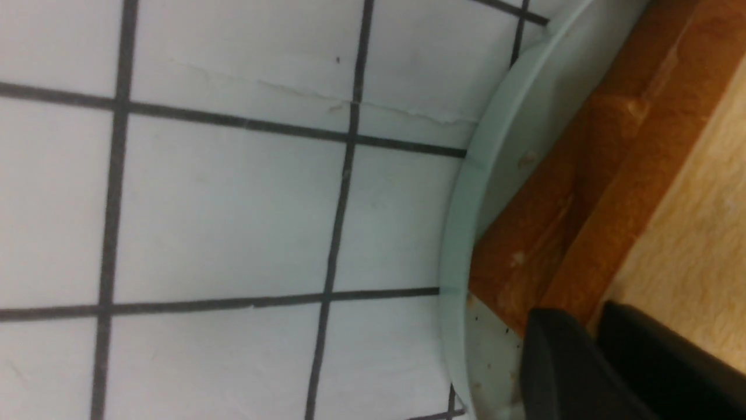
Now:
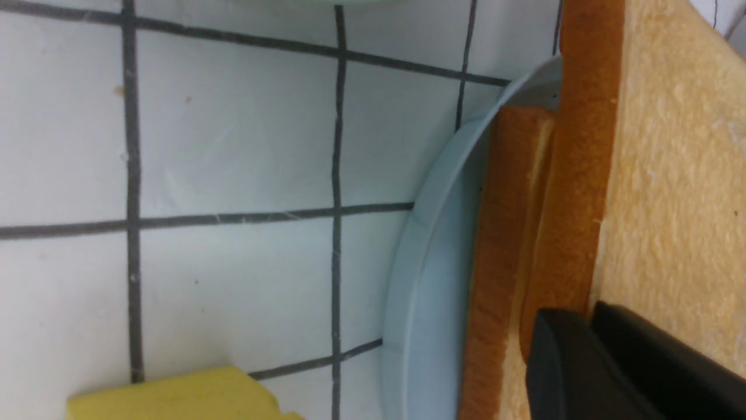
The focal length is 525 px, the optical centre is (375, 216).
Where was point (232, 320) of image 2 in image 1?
out of view
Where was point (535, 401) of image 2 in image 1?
on the gripper
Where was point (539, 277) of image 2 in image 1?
moved
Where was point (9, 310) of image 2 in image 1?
out of view
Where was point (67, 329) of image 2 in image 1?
out of view
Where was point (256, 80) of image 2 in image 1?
out of view
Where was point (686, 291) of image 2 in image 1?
out of view
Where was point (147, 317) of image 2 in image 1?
out of view
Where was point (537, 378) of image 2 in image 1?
on the gripper
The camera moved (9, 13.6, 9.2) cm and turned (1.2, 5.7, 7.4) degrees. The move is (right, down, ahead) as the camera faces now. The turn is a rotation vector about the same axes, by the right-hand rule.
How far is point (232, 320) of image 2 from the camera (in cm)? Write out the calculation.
Same point in image 1: out of view, so can't triangulate
Estimated depth ~ 11.7 cm
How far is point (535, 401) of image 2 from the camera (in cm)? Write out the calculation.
Same point in image 1: it moves with the camera, so can't triangulate
Estimated depth ~ 10.9 cm
